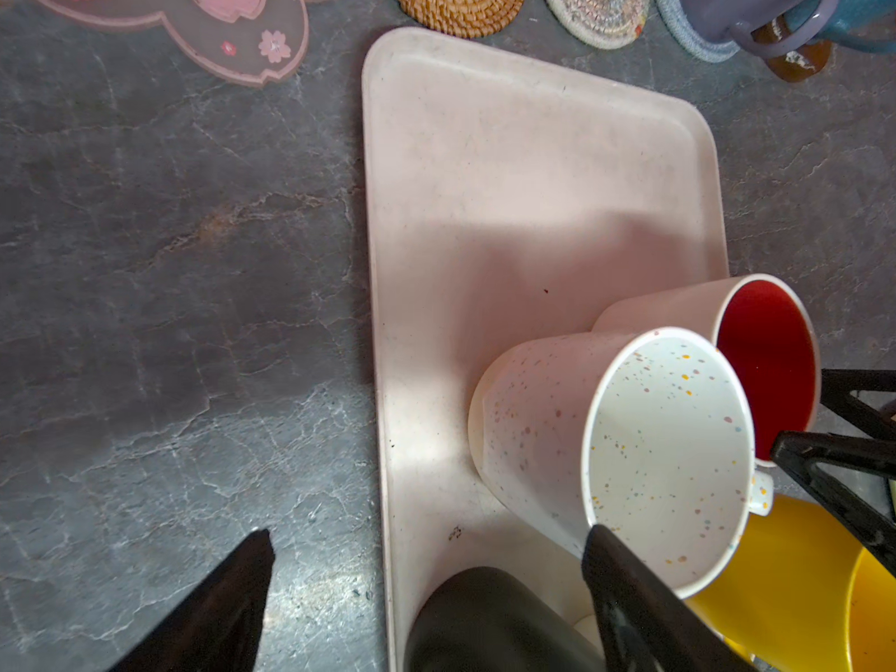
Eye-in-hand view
image from the wrist: is it up or down to get on the bare pink flower coaster at column 243, row 38 Answer: Up
Tell me how much farther the gripper must advance to line up with the speckled white cup at column 613, row 425. Answer in m. Answer: Approx. 0.096 m
Measure the sideways offset of the speckled white cup at column 613, row 425 from the jaws. Answer in m. Answer: Right by 0.100 m
Quick one: lateral offset from the jaws to the bare pink flower coaster at column 243, row 38 in m? Answer: Left by 0.086 m
Quick check: fingertips to the bare pink flower coaster at column 243, row 38, along the approach axis, how far in m? Answer: Approx. 0.161 m
